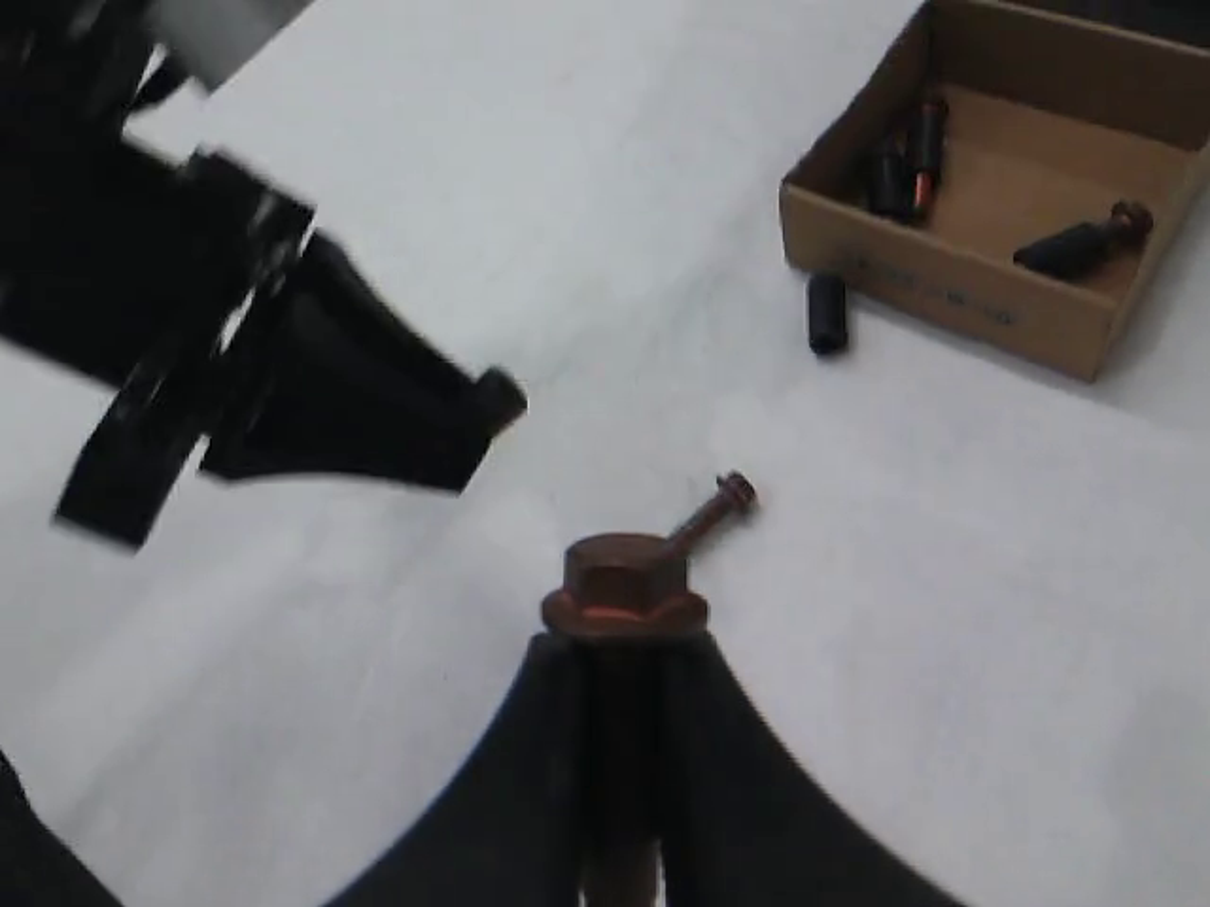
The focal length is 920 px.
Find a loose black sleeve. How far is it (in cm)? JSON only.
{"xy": [825, 310], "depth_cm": 42.2}
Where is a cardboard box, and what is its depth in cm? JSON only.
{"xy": [946, 303], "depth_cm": 40.8}
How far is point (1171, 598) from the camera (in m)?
0.346
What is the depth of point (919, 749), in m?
0.337
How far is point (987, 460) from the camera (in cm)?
38.9
